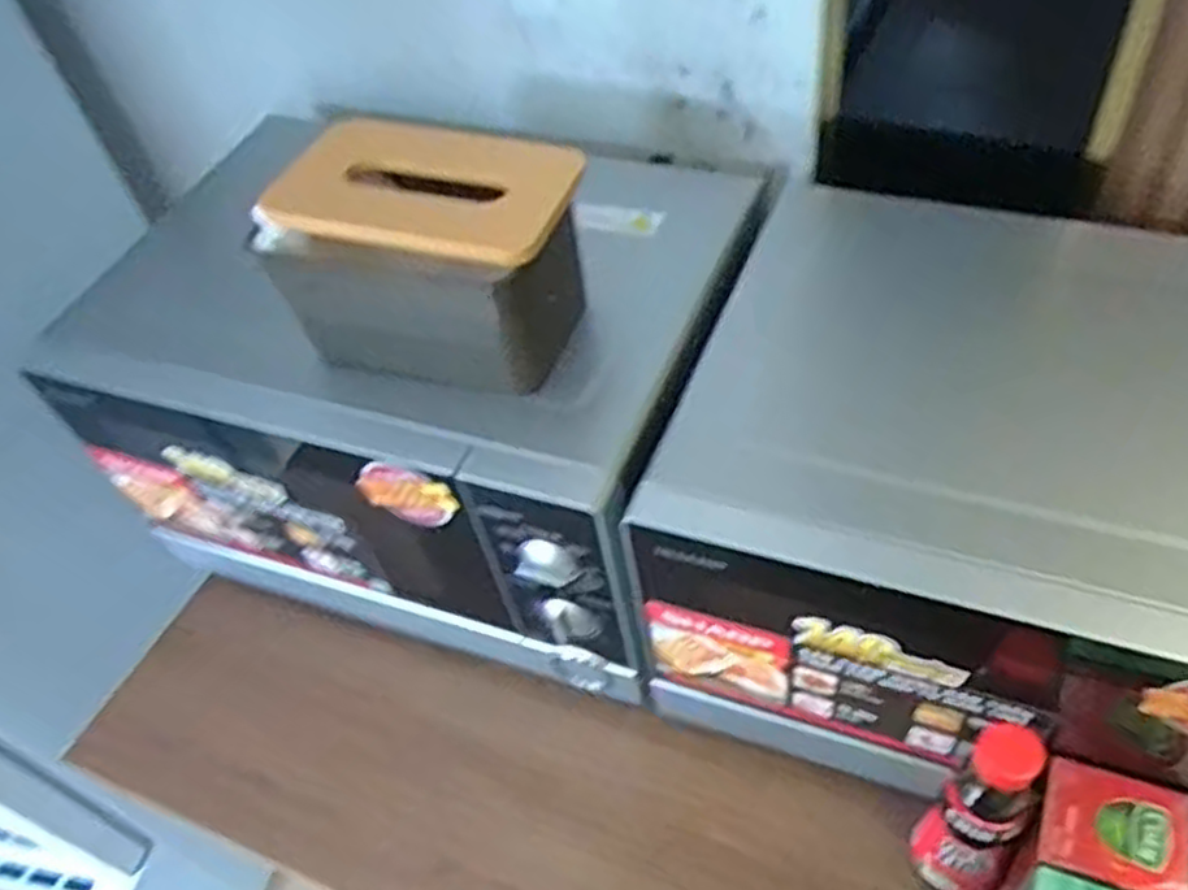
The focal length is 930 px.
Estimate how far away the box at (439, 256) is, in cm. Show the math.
Endpoints: (253, 252), (580, 252)
Actual size ≈ 20.6 cm
Apparent size = 580 − 253 = 327 px
Depth = focal length × actual size / apparent size = 930 × 20.6 / 327 = 58.6 cm
